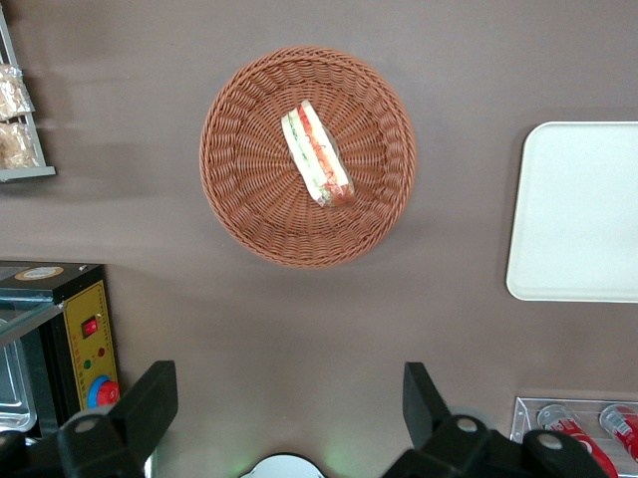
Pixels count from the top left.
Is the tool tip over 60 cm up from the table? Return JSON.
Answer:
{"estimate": false}
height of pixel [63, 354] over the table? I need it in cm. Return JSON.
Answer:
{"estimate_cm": 12.1}
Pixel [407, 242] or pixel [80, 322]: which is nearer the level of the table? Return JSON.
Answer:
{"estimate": "pixel [407, 242]"}
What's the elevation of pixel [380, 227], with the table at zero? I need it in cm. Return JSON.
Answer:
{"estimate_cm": 4.9}
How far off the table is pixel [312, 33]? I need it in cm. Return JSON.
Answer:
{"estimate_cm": 0.0}
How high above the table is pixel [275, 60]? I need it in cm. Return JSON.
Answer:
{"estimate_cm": 4.4}
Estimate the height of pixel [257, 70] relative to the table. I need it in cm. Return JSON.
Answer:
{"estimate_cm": 4.0}
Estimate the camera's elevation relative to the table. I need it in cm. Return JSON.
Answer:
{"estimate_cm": 58.0}
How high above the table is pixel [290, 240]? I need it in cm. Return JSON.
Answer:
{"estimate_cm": 2.1}
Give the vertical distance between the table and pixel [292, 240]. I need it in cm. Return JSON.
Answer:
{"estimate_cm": 2.1}
